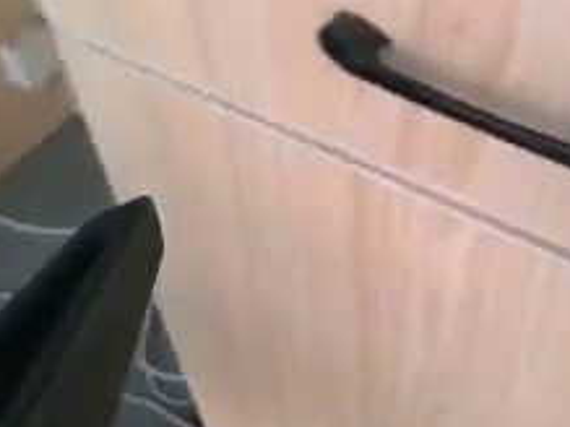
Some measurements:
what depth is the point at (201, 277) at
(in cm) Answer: 56.8 cm
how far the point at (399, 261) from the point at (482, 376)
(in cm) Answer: 9.8 cm
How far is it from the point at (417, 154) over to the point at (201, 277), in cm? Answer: 26.0 cm
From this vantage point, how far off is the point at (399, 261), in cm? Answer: 41.3 cm
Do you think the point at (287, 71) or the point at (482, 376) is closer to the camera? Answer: the point at (287, 71)
